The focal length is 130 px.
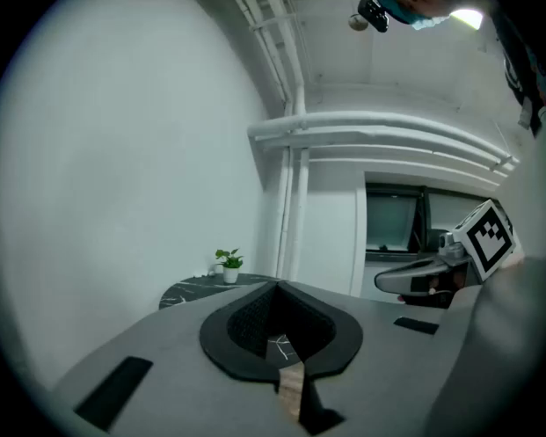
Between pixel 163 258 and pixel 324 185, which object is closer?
pixel 163 258

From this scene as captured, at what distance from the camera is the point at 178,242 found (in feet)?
2.064

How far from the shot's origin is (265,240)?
4.678 ft

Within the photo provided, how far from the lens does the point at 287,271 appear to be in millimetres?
1130

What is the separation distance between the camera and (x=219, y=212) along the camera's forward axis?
3.008ft

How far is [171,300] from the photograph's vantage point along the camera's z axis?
1.378ft

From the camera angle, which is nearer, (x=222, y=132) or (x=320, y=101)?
(x=222, y=132)

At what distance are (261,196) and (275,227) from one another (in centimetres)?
46.1

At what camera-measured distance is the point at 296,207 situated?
117.9 cm

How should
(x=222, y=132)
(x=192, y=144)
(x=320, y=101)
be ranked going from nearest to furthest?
(x=192, y=144)
(x=222, y=132)
(x=320, y=101)

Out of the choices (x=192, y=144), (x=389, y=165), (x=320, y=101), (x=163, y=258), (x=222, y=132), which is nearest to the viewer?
(x=163, y=258)

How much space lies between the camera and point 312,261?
120.9cm

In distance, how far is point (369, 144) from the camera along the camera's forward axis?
95.6cm

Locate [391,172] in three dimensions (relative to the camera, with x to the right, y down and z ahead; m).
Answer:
(1.218, -0.469, 1.055)

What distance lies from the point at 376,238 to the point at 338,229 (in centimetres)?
66.2

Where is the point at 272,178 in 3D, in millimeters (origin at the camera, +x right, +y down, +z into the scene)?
(-10, -478, 1527)

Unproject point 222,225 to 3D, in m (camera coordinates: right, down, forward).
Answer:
(-0.375, 0.053, 0.959)

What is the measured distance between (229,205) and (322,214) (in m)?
0.859

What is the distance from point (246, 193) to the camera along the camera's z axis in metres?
1.213

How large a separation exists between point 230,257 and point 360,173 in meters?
1.394

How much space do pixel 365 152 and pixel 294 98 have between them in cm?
102.9

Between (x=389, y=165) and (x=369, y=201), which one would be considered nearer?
(x=389, y=165)

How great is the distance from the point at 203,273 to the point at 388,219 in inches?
77.05
